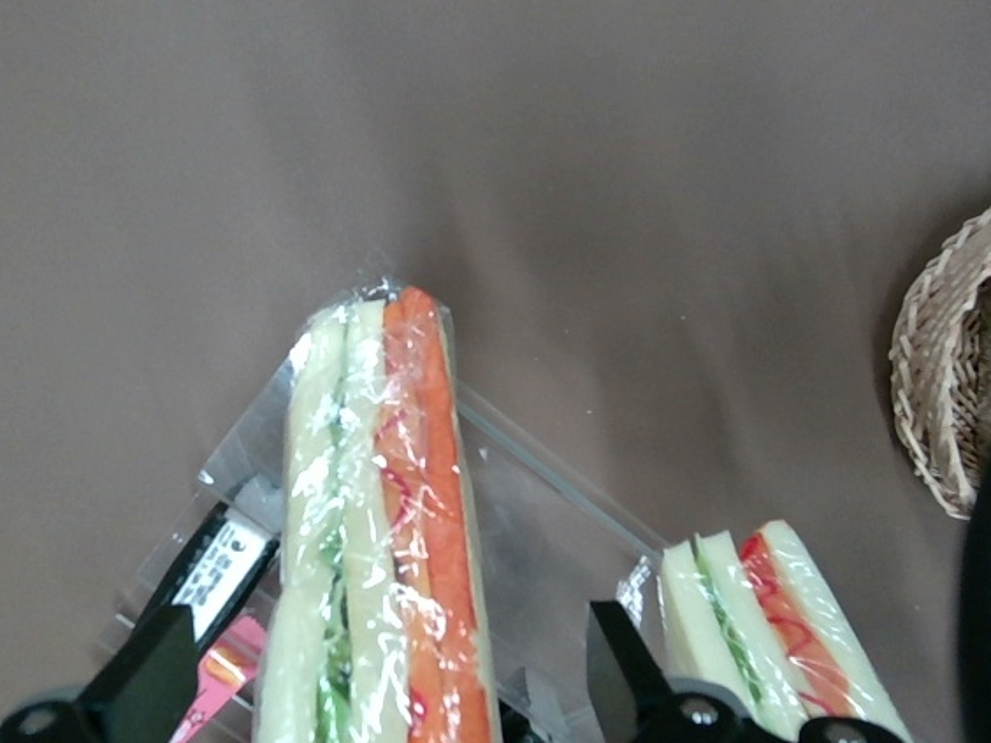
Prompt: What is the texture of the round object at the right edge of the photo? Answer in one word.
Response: Woven

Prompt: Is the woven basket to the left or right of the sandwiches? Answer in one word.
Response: Right

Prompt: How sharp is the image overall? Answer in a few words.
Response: Slightly soft and grainy

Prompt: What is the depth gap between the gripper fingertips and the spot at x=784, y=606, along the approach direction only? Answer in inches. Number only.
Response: 2.6

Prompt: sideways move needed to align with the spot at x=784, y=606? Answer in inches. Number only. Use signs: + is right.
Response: 4.9

